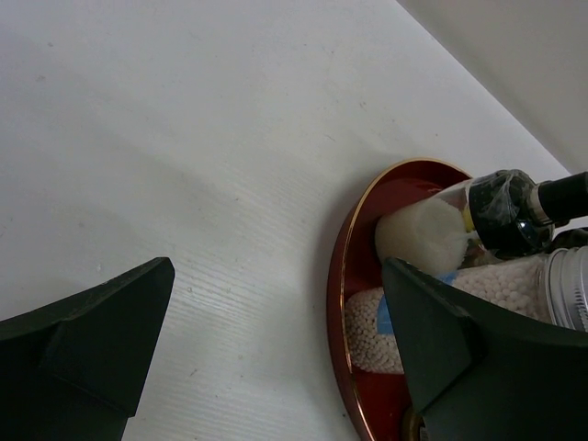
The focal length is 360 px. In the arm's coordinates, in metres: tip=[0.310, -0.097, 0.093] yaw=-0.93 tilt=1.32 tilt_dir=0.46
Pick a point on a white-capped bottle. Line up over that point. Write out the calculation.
White-capped bottle: pixel (421, 234)
Where the gripper would land: (203, 296)
Gap right in the picture ≈ 0.140 m
Gap up in the picture ≈ 0.050 m
Picture right, in the arm's axes = (cos(yaw), sin(yaw)) = (cos(-0.93), sin(-0.93)) = (0.598, -0.802)
Picture up, in the arm's axes = (-sin(yaw), cos(yaw)) = (0.802, 0.598)
Move = gap right · picture right + gap up · picture up = 0.140 · (0.598, -0.802) + 0.050 · (0.802, 0.598) = (0.124, -0.082) m
New position = tip + move = (0.310, -0.097) + (0.124, -0.082) = (0.434, -0.179) m
Distance to move = √(0.124² + (-0.082)²) = 0.149 m
Lined up before the move (within 0.02 m)? 0.149 ≥ 0.02, so no
